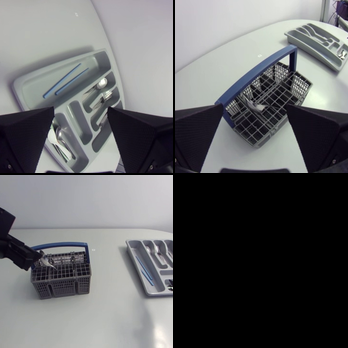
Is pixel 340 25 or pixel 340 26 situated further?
pixel 340 26

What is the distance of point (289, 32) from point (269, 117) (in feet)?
1.694

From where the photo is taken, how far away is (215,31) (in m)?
0.560

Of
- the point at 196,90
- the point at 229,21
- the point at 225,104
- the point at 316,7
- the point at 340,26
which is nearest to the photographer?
the point at 225,104

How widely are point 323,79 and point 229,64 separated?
450 millimetres

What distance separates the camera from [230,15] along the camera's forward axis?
1.781 feet

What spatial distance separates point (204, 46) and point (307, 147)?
70.4cm

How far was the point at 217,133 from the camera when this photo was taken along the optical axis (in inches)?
12.98

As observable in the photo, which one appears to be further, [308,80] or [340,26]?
[340,26]

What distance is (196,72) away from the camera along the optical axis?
0.517 metres

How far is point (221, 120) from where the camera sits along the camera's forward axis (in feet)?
1.167

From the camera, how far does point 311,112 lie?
0.229ft

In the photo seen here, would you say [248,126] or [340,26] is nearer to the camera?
[248,126]

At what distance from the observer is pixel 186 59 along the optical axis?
0.550 m

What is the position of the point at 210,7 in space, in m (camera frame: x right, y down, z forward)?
(-0.276, -0.432, 0.438)

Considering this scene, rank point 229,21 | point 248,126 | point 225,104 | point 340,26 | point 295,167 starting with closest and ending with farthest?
point 225,104
point 248,126
point 295,167
point 229,21
point 340,26

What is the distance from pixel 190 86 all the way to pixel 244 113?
1.284 ft

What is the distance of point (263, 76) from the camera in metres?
0.307

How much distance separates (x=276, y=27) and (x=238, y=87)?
2.323 feet

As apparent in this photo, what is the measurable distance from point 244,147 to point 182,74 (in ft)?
1.790

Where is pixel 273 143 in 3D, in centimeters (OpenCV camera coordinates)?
(3.8, 17.7, 30.1)

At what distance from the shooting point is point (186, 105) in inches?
15.79

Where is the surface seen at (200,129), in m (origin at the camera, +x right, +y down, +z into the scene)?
(-0.041, 0.030, 0.062)
